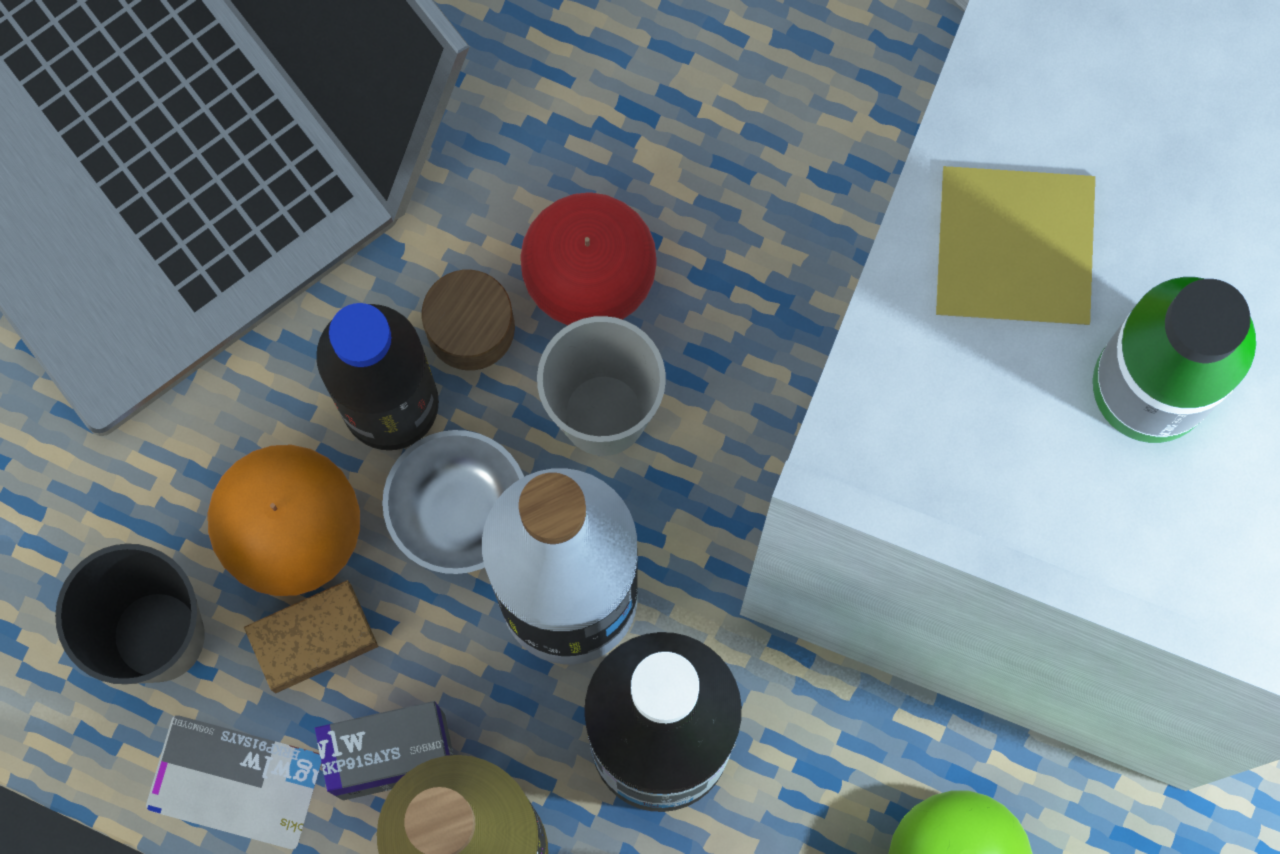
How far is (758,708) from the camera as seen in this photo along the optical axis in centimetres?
150.9

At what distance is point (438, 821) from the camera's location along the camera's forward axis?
119.9cm

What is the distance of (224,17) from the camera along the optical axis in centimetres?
157.5

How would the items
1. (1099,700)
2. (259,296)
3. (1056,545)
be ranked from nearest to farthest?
(1056,545) → (1099,700) → (259,296)

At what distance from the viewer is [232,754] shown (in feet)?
4.933

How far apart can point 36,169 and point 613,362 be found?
0.348 m

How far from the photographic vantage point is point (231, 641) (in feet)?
4.975

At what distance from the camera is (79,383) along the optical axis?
1533 millimetres

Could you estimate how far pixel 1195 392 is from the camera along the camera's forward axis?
106.1cm

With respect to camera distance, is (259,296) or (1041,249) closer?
(1041,249)

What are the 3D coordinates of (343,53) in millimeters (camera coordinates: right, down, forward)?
(-160, -202, 1486)

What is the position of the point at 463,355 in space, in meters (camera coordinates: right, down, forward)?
(-0.097, -0.039, 1.512)

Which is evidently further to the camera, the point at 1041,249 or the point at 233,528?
the point at 233,528

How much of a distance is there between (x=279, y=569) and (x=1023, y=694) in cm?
39.7

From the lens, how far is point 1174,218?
1.167 m

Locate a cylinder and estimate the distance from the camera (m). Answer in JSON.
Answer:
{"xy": [468, 319], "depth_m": 1.516}

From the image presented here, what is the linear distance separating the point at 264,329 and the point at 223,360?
2.9cm

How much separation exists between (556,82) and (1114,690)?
517 millimetres

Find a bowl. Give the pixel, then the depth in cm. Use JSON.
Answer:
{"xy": [446, 498], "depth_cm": 152.8}
